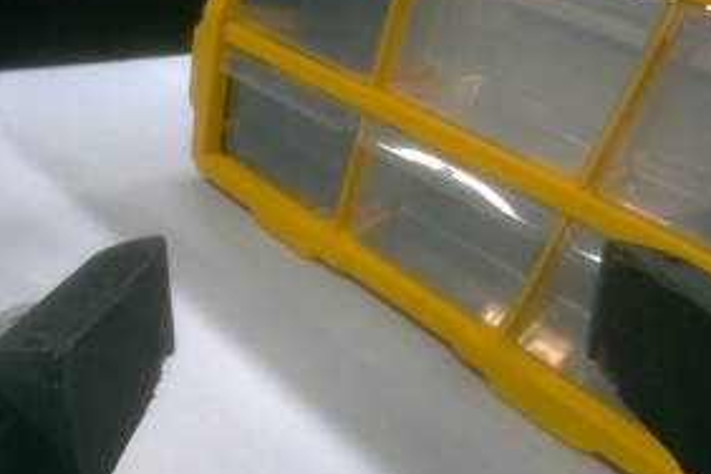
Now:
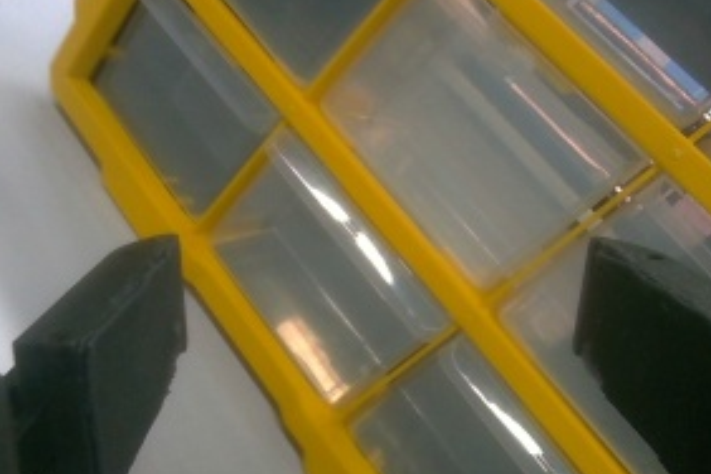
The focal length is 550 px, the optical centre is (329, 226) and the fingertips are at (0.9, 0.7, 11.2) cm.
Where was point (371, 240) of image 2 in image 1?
[470, 177]
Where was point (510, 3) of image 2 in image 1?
out of view
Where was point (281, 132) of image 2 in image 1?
[365, 123]
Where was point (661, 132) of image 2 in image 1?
out of view
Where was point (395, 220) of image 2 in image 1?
[480, 151]
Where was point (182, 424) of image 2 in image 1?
[377, 381]
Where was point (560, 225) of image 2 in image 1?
[622, 89]
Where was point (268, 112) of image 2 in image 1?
[349, 112]
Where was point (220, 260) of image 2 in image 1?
[365, 246]
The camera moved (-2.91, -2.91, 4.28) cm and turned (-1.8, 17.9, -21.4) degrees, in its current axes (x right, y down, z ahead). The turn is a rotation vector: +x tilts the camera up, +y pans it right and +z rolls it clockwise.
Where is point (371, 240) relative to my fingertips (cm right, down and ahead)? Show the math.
Same point in image 1: (470, 177)
Lens distortion: small
Without the rotation = (470, 177) rotated by (1.8, -17.9, 21.4) degrees = (310, 184)
Shift in x = 310 - 371 = -61 px
Pixels from centre = 310 - 329 = -19 px
Depth = (focal length * move right - pixels from centre * move ahead) / shift = (550 * (-2.91) - (-19) * 4.28) / (-61) = (-1600.5 - (-81.32)) / (-61) = -1519.18 / (-61) = 24.9 cm
Right of the camera = (x - centre x) * depth / focal length = (371 - 329) * 24.9 / 550 = 1.9 cm
Down from the camera = (y - centre y) * depth / focal length = (240 - 226) * 24.9 / 550 = 0.6 cm
From the fingertips = (right, down, depth) - fingertips = (1.9, 0.6, 24.9) - (0.9, 0.7, 11.2) = (1.0, -0.1, 13.7) cm
Between the fingers? no
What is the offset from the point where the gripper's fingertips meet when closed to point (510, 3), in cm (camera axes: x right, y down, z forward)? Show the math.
Same point in image 1: out of view, so can't triangulate
Estimated depth ~ 20.5 cm
Right of the camera = (x - centre x) * depth / focal length = (510 - 329) * 20.5 / 550 = 6.7 cm
Down from the camera = (y - centre y) * depth / focal length = (3 - 226) * 20.5 / 550 = -8.3 cm
From the fingertips = (right, down, depth) - fingertips = (6.7, -8.3, 20.5) - (0.9, 0.7, 11.2) = (5.8, -9.0, 9.3) cm
Between the fingers? no
